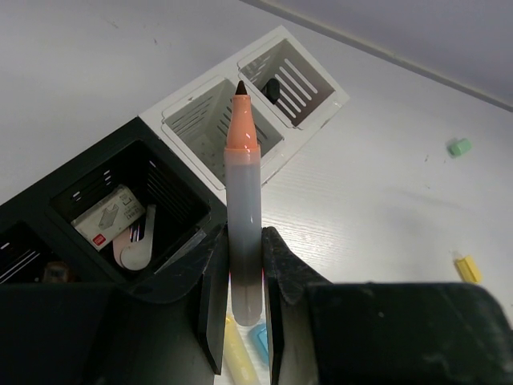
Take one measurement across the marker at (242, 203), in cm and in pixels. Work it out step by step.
True size ≈ 1.3 cm
Endpoints: (227, 204), (260, 203)
Size in pixels = √((260 − 227)² + (204 − 203)²) = 33 px
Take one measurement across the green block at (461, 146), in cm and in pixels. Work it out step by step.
True size ≈ 4.1 cm
Endpoints: (449, 153), (469, 143)
Size in pixels = √((469 − 449)² + (153 − 143)²) = 22 px
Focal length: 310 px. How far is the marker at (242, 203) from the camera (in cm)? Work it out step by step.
Distance = focal length × true size / size in pixels = 310 × 1.3 / 33 = 12.2 cm
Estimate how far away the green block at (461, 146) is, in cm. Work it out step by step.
Distance = focal length × true size / size in pixels = 310 × 4.1 / 22 = 57.8 cm
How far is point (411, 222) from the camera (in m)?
0.475
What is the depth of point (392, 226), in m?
0.459
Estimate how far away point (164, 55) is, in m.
0.413
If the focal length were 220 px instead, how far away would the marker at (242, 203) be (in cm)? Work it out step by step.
Distance = focal length × true size / size in pixels = 220 × 1.3 / 33 = 8.7 cm
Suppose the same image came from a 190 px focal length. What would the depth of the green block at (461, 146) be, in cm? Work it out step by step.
Distance = focal length × true size / size in pixels = 190 × 4.1 / 22 = 35.4 cm
